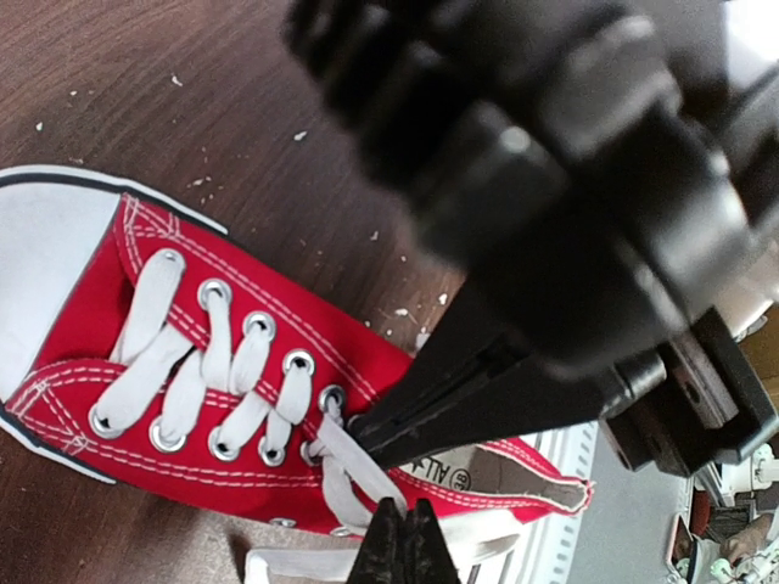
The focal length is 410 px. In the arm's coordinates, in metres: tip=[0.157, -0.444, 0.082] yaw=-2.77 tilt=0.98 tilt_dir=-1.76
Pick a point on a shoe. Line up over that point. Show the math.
Shoe: pixel (172, 370)
Spot straight below the gripper: (360, 507)
Gap right in the image ≈ -0.055 m
Gap up in the image ≈ 0.033 m
Image right, in the arm's axes = (cos(yaw), sin(yaw)) = (cos(-2.77), sin(-2.77)) = (-0.932, -0.363)
Image up, in the arm's axes = (-sin(yaw), cos(yaw)) = (0.363, -0.932)
Move = gap right * image right + gap up * image up = -0.055 * (-0.932, -0.363) + 0.033 * (0.363, -0.932) = (0.063, -0.011) m
Goal = tip + move = (0.157, -0.444) + (0.063, -0.011) = (0.220, -0.455) m
Length of the move = sqrt(0.063^2 + (-0.011)^2) = 0.064 m
Lined up already (within 0.02 m)? 0.064 >= 0.02, so no
